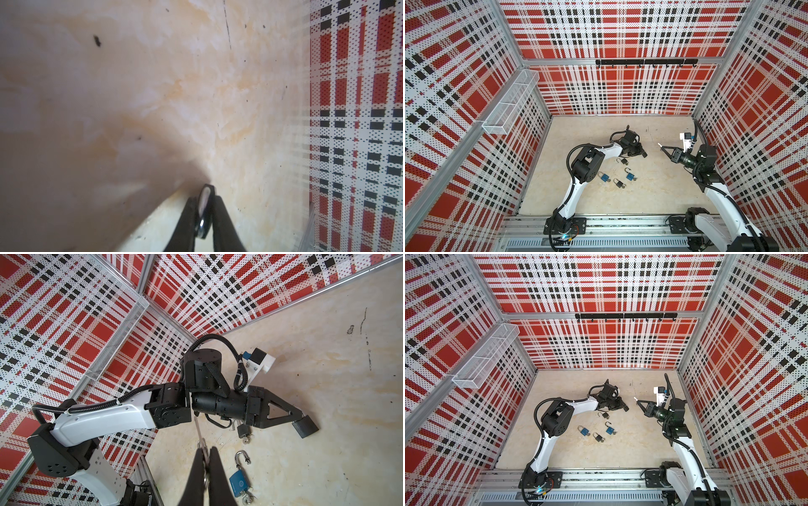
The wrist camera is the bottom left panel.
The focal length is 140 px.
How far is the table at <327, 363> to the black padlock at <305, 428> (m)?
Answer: Approx. 0.142 m
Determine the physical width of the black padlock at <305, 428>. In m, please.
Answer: Approx. 0.032 m
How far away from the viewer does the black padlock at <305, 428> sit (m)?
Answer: Approx. 0.260 m
